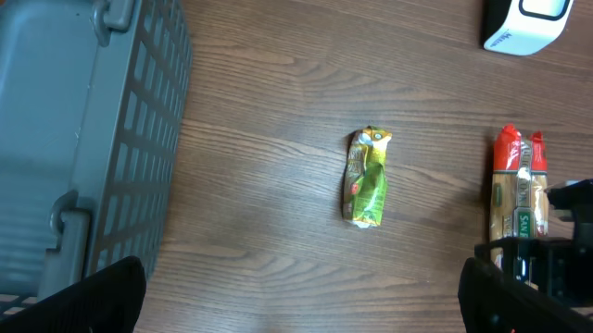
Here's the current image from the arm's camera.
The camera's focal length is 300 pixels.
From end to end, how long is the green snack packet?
Roughly 136 millimeters.
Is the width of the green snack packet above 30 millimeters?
Yes.
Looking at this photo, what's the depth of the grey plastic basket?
Roughly 178 millimeters.
